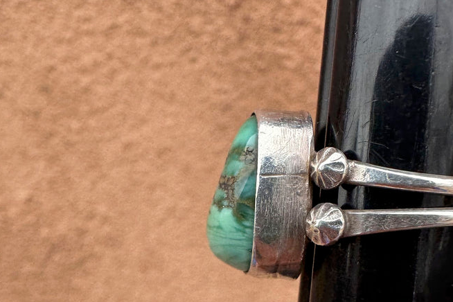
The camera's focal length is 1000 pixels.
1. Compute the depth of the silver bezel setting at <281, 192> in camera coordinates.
9.4 cm
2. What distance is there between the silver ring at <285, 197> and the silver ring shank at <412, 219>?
1.2 cm
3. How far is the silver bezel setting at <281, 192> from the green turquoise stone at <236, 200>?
0.5 cm
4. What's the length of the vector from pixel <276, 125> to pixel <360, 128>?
0.8 cm
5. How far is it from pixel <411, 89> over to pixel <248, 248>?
2.2 cm
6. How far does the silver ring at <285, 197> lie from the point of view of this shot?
9.4 cm
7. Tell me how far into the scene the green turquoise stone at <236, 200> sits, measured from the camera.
9.7 cm
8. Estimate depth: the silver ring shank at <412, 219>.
9.2 cm
